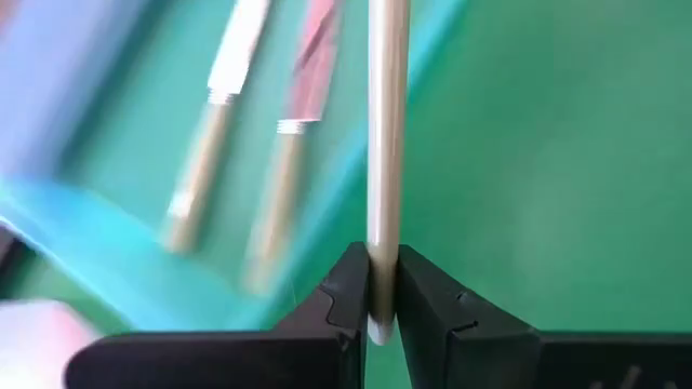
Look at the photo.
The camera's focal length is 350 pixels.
camera-to-pixel [470, 362] distance - 5.5 cm.
depth reading for pixel [54, 239] - 17.9 cm.
straight-line distance pixel [522, 289] to pixel [54, 239] - 24.8 cm.
